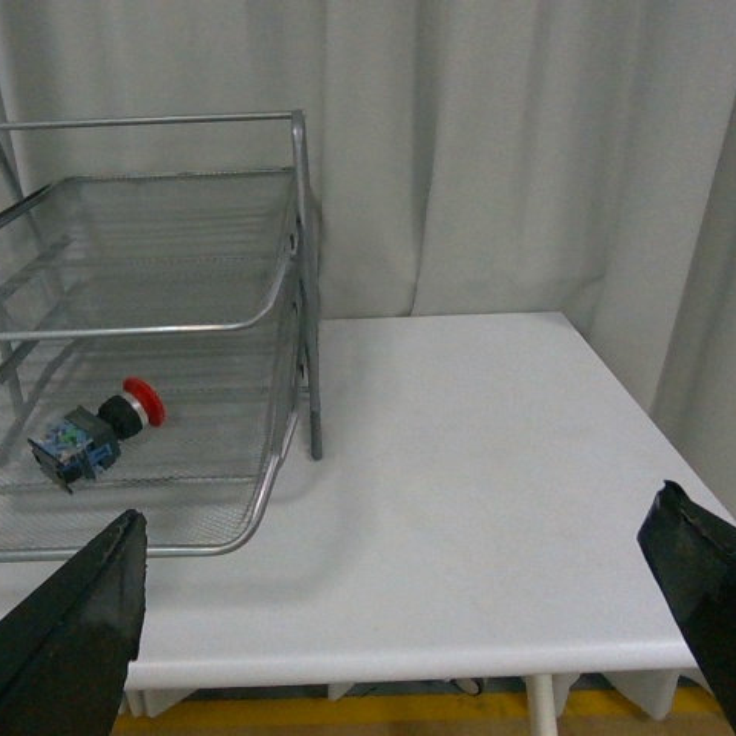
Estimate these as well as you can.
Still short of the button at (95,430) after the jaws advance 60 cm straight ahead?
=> no
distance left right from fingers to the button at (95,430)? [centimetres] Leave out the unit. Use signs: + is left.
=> 14.7
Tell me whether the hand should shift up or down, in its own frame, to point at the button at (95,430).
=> down
